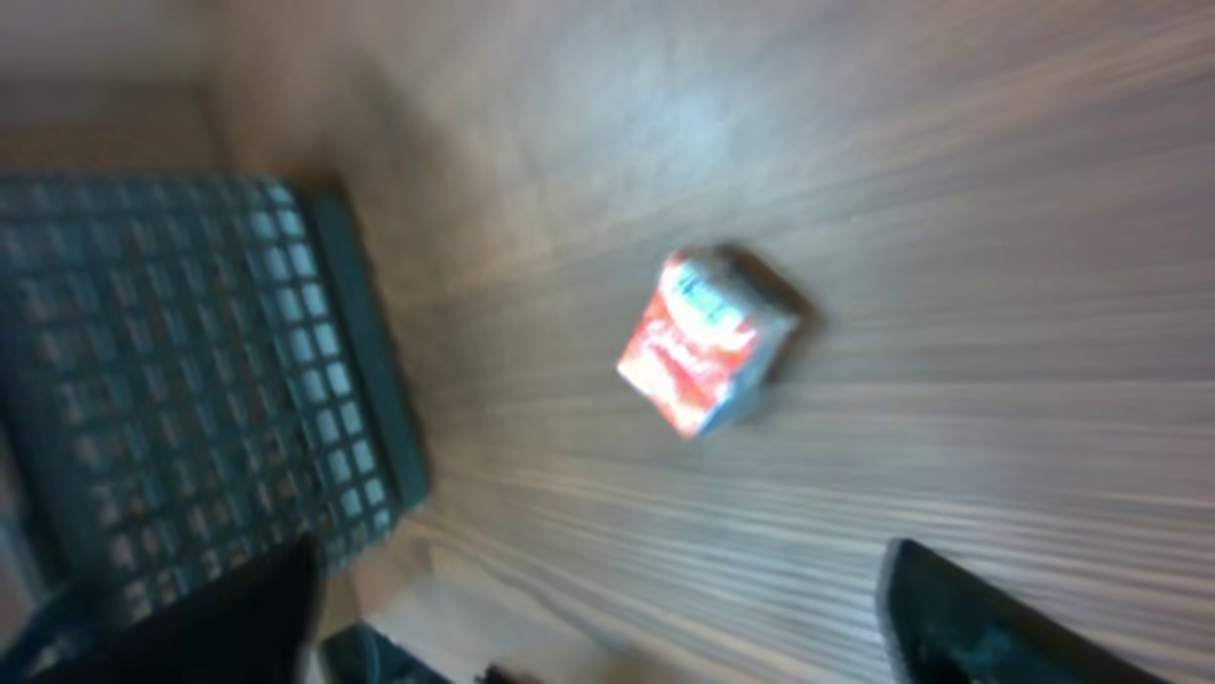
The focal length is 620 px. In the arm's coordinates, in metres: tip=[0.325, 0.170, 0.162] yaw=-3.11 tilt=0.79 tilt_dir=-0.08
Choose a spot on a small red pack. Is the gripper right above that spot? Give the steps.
Small red pack: at (714, 329)
Going straight down, the gripper lands at: (963, 321)
Offset right in the picture ≈ -0.084 m
Offset up in the picture ≈ -0.017 m
Picture right, in the arm's axes = (cos(yaw), sin(yaw)) = (cos(-3.11), sin(-3.11)) = (-1.000, -0.032)
Picture up, in the arm's axes = (-sin(yaw), cos(yaw)) = (0.032, -1.000)
Move = offset right × picture right + offset up × picture up = -0.084 × (-1.000, -0.032) + (-0.017) × (0.032, -1.000) = (0.083, 0.020) m
Target = tip + move = (0.325, 0.170) + (0.083, 0.020) = (0.408, 0.190) m
Distance to move = √(0.083² + 0.020²) = 0.085 m
Lined up (within 0.02 m)? 0.085 ≥ 0.02, so no
